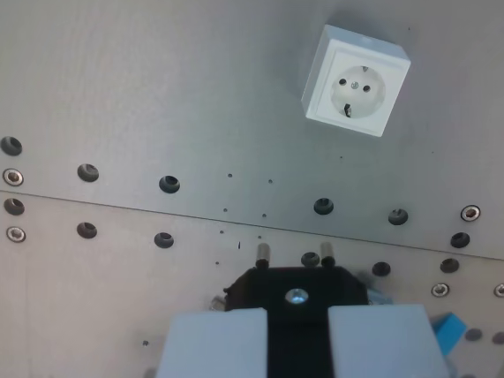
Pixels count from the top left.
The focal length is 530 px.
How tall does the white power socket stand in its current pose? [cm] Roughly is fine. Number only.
5
